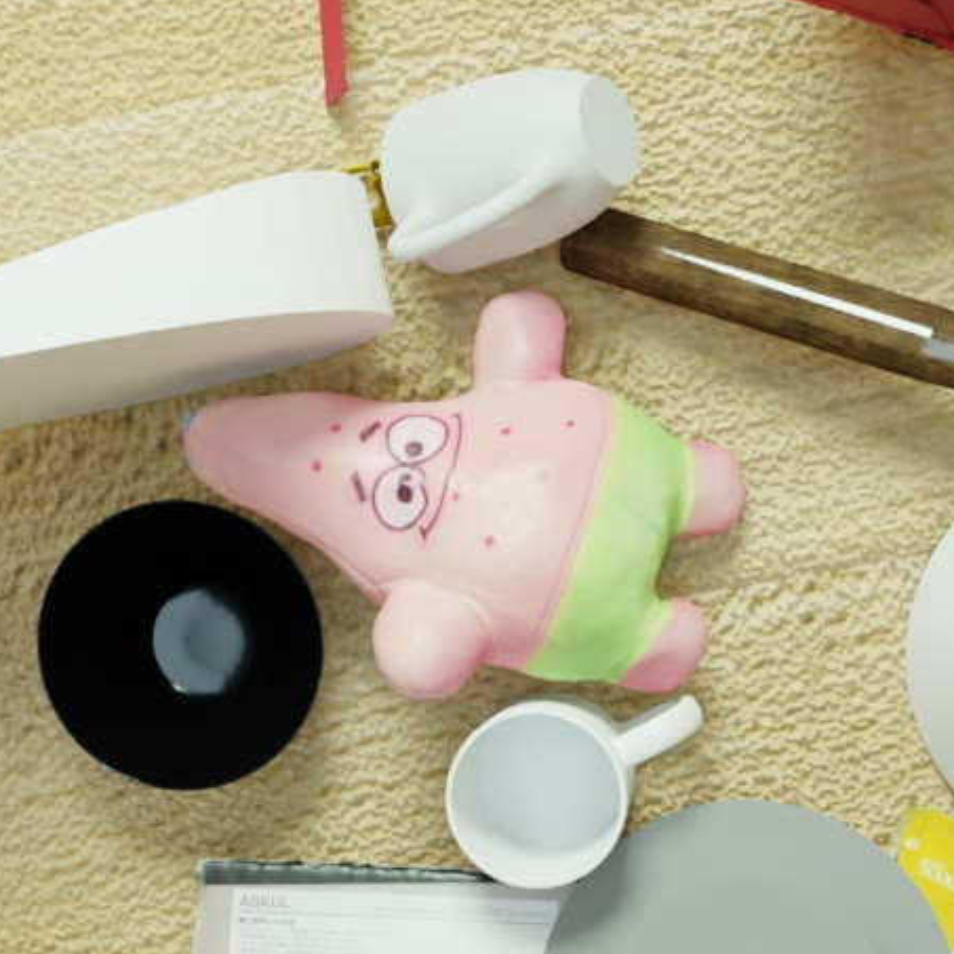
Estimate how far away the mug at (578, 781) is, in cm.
82.3
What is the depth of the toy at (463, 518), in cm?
80.6
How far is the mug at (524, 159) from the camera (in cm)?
77.6
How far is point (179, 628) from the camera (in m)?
0.821
